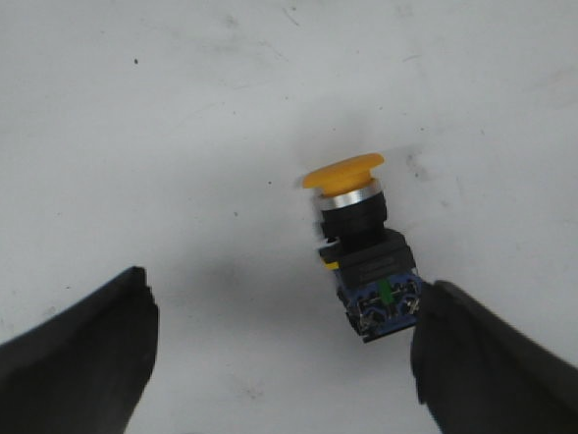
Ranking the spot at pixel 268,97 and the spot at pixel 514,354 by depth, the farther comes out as the spot at pixel 268,97.
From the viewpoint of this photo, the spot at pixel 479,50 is 9.5 inches away.
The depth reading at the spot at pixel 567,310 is 9.7 inches.
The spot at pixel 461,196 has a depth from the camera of 9.5 inches.
